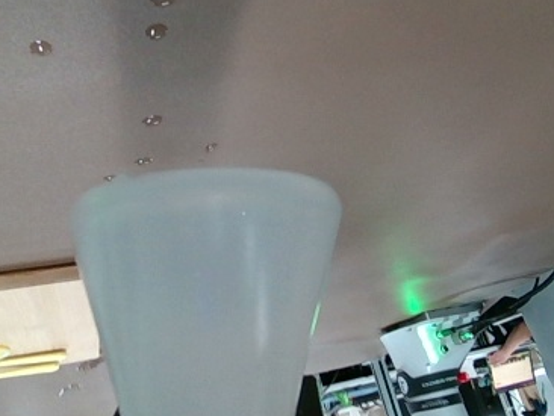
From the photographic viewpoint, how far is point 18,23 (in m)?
0.23

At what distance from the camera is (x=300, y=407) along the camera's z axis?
0.458 feet

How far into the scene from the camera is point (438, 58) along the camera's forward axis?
1.111 ft

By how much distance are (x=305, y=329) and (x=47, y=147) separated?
0.24 meters

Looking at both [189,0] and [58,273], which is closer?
[189,0]

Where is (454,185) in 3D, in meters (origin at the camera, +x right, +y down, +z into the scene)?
(0.166, -0.022, 0.551)

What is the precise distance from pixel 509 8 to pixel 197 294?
26.6 centimetres

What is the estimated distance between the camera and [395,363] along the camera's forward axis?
1.28 meters

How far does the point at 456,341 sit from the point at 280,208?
3.977 ft

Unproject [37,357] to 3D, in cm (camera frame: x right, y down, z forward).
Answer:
(-28.0, 17.5, 67.9)

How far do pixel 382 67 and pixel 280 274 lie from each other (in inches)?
9.31

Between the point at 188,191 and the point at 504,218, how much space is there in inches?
25.77

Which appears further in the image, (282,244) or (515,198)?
(515,198)

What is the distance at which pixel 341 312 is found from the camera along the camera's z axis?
3.262 ft

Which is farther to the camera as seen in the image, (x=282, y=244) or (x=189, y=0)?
(x=189, y=0)

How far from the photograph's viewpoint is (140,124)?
0.33 meters

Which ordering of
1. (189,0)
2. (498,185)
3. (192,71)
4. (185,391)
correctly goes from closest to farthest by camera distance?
(185,391) → (189,0) → (192,71) → (498,185)

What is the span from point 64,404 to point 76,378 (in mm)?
247

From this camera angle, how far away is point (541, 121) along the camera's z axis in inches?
18.11

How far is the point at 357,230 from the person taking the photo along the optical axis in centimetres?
60.7

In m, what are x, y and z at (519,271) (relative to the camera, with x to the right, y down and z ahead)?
(0.434, 0.113, 1.059)

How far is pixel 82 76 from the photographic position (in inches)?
10.84

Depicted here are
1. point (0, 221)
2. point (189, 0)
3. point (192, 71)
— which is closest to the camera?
point (189, 0)
